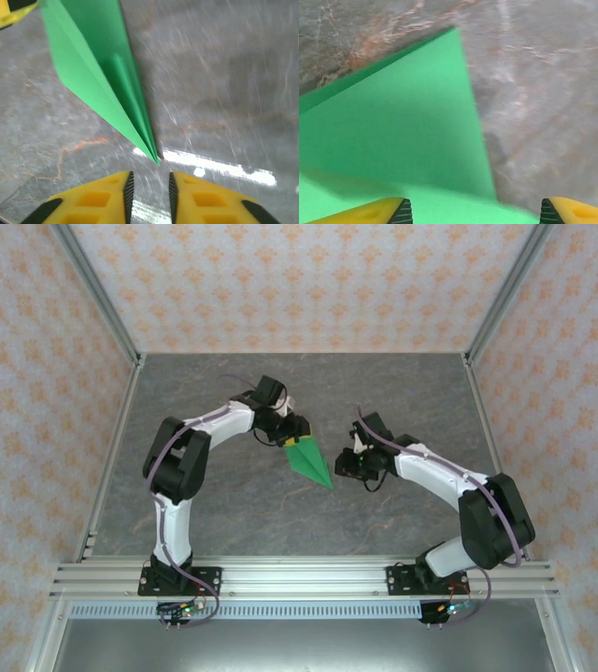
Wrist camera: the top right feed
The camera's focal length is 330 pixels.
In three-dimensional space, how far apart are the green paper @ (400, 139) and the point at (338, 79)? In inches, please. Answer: 1.3
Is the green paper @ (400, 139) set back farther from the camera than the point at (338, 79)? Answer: yes
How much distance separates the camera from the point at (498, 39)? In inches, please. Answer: 5.5
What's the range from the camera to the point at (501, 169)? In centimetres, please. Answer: 17.4
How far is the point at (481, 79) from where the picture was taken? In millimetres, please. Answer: 143
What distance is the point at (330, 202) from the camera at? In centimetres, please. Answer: 11.8
